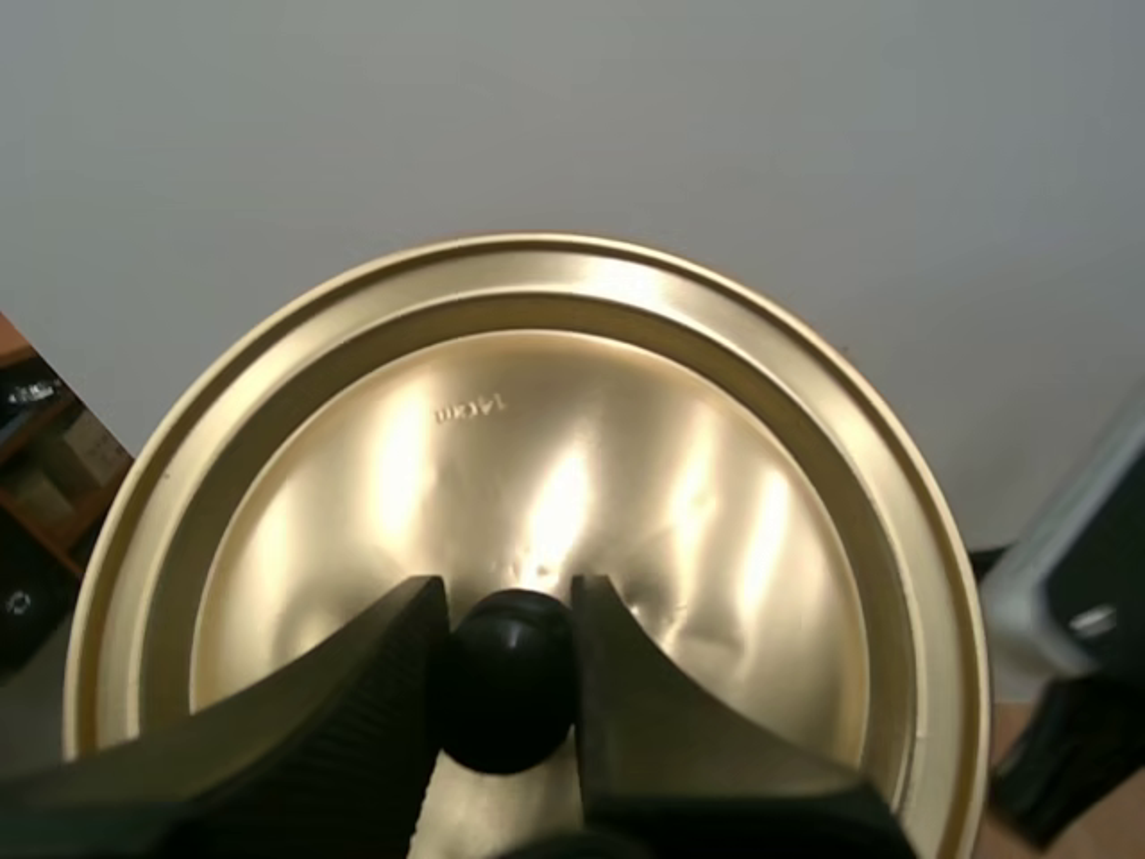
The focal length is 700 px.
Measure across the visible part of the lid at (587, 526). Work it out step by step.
Actual span ≈ 15.9 cm
Edges: (131, 472), (966, 571)
Apparent span = sqrt((966 - 131)^2 + (571 - 472)^2) = 841 px
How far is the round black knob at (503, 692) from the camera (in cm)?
11.5
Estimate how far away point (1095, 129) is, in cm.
24.7
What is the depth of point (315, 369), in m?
0.143
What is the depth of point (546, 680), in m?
0.115
